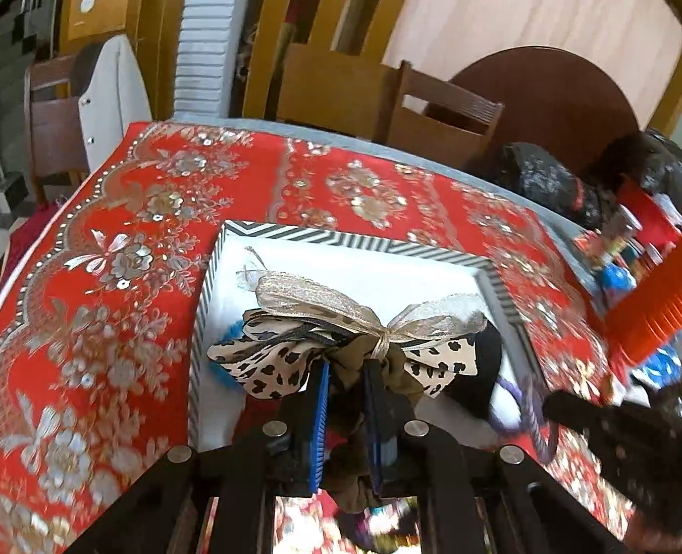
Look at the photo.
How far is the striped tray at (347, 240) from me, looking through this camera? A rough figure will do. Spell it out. Thirty-three centimetres
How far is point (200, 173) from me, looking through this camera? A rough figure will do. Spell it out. Forty centimetres
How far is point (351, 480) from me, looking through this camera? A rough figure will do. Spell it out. Eleven centimetres
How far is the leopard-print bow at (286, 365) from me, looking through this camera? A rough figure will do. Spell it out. Thirteen centimetres
